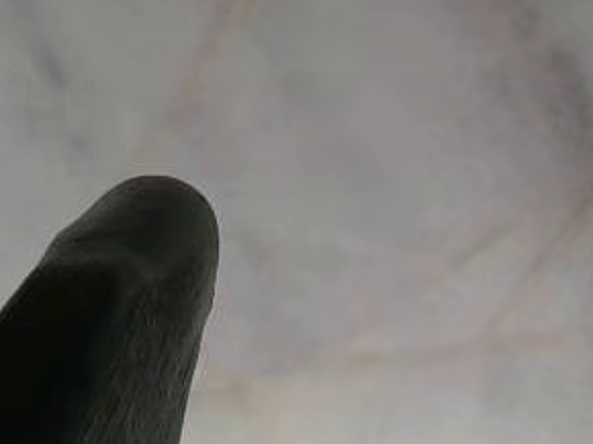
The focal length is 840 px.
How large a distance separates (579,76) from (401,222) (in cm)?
16.4

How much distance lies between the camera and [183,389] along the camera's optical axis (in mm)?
94

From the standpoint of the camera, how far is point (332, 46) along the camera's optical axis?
604 millimetres

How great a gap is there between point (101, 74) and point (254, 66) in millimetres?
120

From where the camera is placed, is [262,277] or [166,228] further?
[262,277]

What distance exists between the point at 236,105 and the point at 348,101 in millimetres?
84

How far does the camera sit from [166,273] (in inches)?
3.36

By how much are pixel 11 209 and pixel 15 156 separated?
41mm

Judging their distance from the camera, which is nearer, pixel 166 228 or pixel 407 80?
pixel 166 228

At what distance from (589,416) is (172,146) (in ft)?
1.192

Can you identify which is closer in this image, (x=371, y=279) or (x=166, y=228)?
(x=166, y=228)

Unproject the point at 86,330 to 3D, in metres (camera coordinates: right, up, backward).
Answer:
(-0.017, -0.009, -0.073)

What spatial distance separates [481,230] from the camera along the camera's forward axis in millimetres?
593

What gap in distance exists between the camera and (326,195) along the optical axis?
0.616m

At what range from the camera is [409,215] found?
60.3 centimetres

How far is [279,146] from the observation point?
622mm

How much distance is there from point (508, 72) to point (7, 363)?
1.799 ft

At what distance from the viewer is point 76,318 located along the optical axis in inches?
2.93

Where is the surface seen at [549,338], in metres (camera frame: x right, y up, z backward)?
(0.182, -0.085, -0.590)

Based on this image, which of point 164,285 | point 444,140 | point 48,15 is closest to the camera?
point 164,285

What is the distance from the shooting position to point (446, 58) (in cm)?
58.6

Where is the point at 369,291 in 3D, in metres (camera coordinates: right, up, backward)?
(0.054, -0.051, -0.615)

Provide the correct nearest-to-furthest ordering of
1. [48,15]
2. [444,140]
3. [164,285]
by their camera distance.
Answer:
[164,285], [444,140], [48,15]
